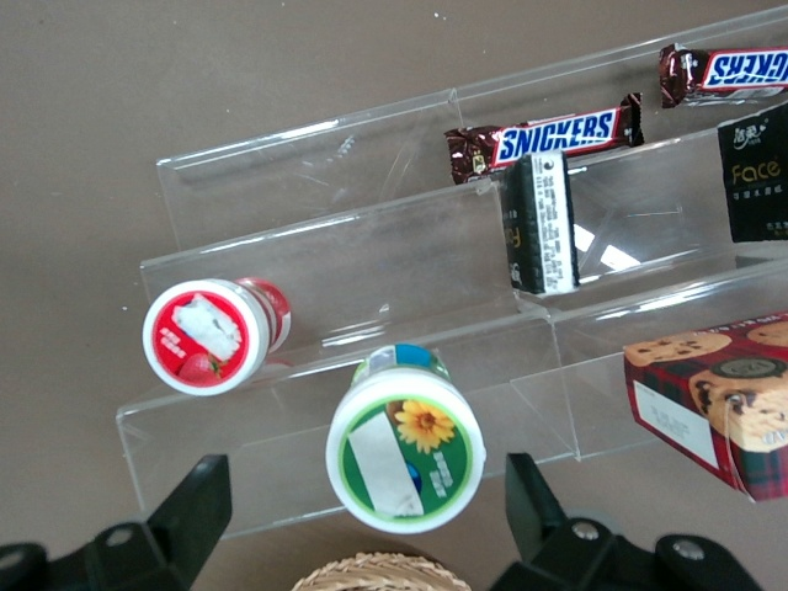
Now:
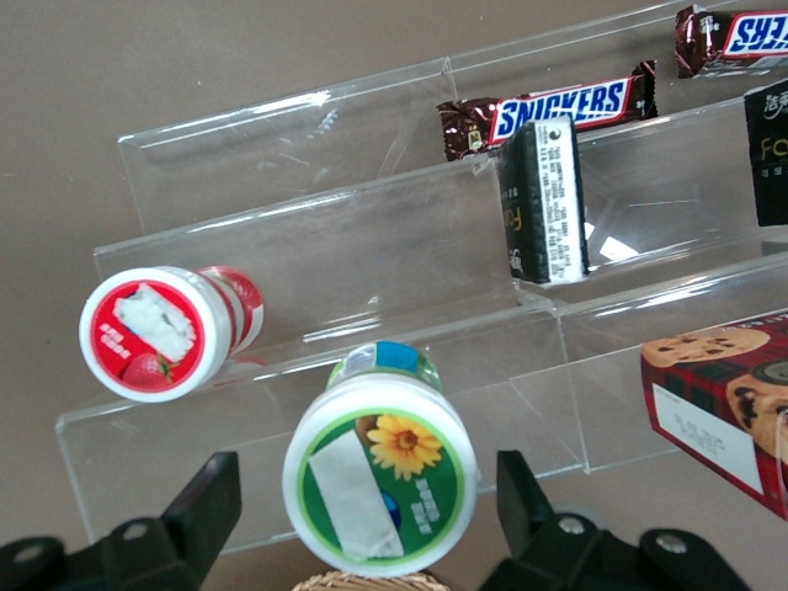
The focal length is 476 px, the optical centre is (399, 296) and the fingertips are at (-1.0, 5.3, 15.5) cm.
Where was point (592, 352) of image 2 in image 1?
[584, 355]
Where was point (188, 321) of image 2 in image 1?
[236, 326]
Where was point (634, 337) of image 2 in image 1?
[620, 341]
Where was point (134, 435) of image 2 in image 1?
[185, 425]
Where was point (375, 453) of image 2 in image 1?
[401, 431]
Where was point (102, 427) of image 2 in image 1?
[157, 418]
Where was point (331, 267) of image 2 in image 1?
[350, 278]
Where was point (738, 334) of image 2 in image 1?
[706, 337]
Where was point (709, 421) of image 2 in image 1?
[678, 410]
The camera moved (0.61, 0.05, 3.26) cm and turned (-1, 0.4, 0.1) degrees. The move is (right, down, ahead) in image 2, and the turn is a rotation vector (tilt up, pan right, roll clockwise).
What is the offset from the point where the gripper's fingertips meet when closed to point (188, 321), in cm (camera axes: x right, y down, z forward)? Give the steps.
Match in image 1: (236, 326)
Lens distortion: small
Corrected for the turn = (236, 326) rotated by (1, -0.4, -0.1) degrees = (232, 318)
Disparity in x = 232 − 188 = 44 px
Pixels from centre = 232 − 399 = -167 px
Depth = (focal length × move right − pixels from centre × move ahead) / disparity = (476 × 0.61 − (-167) × 3.26) / 44 = (290.36 − (-544.42)) / 44 = 834.78 / 44 = 19.0 cm
Right of the camera = (x − centre x) × depth / focal length = (188 − 399) × 19.0 / 476 = -8.4 cm
Down from the camera = (y − centre y) × depth / focal length = (321 − 296) × 19.0 / 476 = 1.0 cm
Offset = (right, down, depth) − fingertips = (-8.4, 1.0, 19.0) − (-1.0, 5.3, 15.5) = (-7.4, -4.3, 3.5) cm
Between the fingers? no
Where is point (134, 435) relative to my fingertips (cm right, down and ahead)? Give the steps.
Match in image 1: (185, 425)
Lens distortion: small
Corrected for the turn = (185, 425) rotated by (1, -0.4, -0.1) degrees = (182, 417)
Disparity in x = 182 − 134 = 48 px
Pixels from centre = 182 − 399 = -217 px
Depth = (focal length × move right − pixels from centre × move ahead) / disparity = (476 × 0.61 − (-217) × 3.26) / 48 = (290.36 − (-707.42)) / 48 = 997.78 / 48 = 20.8 cm
Right of the camera = (x − centre x) × depth / focal length = (134 − 399) × 20.8 / 476 = -11.6 cm
Down from the camera = (y − centre y) × depth / focal length = (435 − 296) × 20.8 / 476 = 6.1 cm
Offset = (right, down, depth) − fingertips = (-11.6, 6.1, 20.8) − (-1.0, 5.3, 15.5) = (-10.6, 0.8, 5.3) cm
Between the fingers? no
